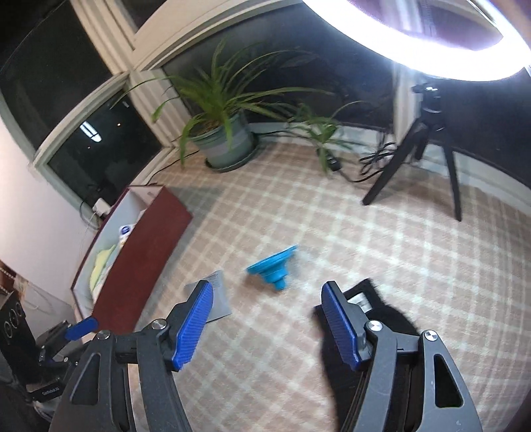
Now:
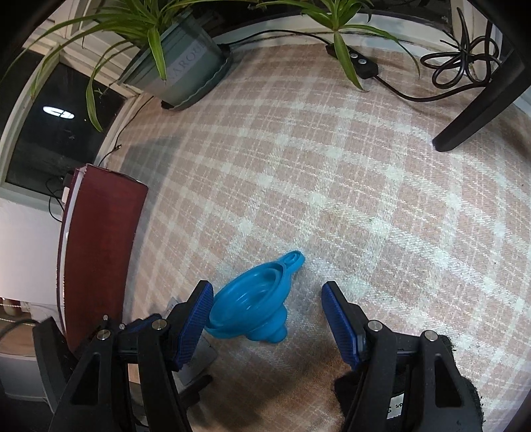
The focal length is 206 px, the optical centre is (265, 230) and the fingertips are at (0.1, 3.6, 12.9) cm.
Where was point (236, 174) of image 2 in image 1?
[261, 215]
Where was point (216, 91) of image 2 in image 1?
[248, 166]
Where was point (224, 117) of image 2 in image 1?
[254, 184]
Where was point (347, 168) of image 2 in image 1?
[318, 214]
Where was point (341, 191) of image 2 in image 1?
[315, 223]
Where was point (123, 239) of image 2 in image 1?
[169, 244]
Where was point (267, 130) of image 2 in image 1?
[280, 195]
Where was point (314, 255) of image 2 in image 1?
[300, 250]
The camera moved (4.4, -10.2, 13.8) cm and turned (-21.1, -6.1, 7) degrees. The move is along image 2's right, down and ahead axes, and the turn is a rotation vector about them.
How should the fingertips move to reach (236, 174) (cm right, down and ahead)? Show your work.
Match in image 1: (261, 215)
Lens distortion: small
Corrected for the turn = (261, 215) rotated by (21.1, 6.1, -7) degrees = (277, 132)
Shift in y = 132 - 174 = -42 px
Pixels from centre = 132 - 230 = -98 px
Depth = (focal length · move down - pixels from centre · move ahead) / shift = (206 · (-10.2) - (-98) · 13.8) / (-42) = (-2101.2 - (-1352.4)) / (-42) = -748.8 / (-42) = 17.8 cm
Right of the camera ≈ -2.7 cm
Down from the camera ≈ -5.0 cm
Offset = (right, down, depth) - fingertips = (-2.7, -5.0, 17.8) - (0.1, 3.6, 12.9) = (-2.8, -8.6, 4.9) cm
Between the fingers? no
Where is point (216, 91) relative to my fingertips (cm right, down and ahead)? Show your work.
Match in image 1: (248, 166)
Lens distortion: too large to triangulate
Estimated depth ≈ 22.7 cm
Right of the camera ≈ -6.7 cm
Down from the camera ≈ -19.0 cm
Offset = (right, down, depth) - fingertips = (-6.7, -19.0, 22.7) - (0.1, 3.6, 12.9) = (-6.8, -22.6, 9.8) cm
Between the fingers? no
